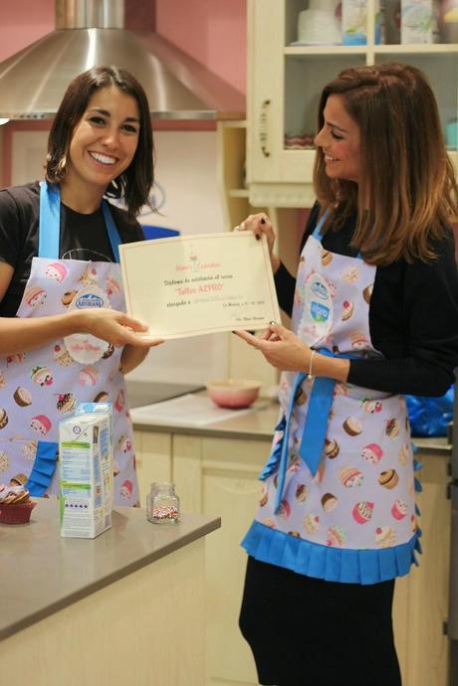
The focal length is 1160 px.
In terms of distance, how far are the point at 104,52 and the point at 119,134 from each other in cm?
106

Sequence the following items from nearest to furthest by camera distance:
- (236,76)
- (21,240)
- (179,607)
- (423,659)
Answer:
(179,607), (21,240), (423,659), (236,76)

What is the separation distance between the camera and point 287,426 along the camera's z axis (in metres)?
2.40

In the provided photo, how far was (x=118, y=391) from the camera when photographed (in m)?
2.36

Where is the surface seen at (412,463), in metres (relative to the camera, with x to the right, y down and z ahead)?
(0.39, 0.26, 2.46)

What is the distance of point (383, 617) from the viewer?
237cm

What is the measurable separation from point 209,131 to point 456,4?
2.97 ft

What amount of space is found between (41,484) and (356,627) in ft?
2.31

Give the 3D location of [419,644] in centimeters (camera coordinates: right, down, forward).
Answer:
(48, 76, 294)

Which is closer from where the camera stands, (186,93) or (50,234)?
(50,234)

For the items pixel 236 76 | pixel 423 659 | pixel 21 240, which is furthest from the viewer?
pixel 236 76

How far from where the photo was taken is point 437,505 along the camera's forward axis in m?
2.88

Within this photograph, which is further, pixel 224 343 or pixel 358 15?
pixel 224 343

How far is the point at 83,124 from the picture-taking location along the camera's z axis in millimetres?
2295

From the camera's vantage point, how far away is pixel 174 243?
2258 mm

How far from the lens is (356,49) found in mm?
3104

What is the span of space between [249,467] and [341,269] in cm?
90

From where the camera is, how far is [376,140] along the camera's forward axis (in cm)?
223

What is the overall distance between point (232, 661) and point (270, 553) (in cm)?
86

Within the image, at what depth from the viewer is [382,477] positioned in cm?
235

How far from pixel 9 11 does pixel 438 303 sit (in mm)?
2231

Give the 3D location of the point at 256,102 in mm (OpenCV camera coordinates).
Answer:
(75, -659, 3191)

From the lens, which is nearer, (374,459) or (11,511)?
(11,511)
